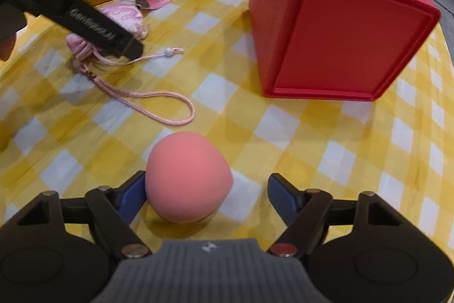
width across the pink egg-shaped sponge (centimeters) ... 4.5
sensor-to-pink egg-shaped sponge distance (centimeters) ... 12.2
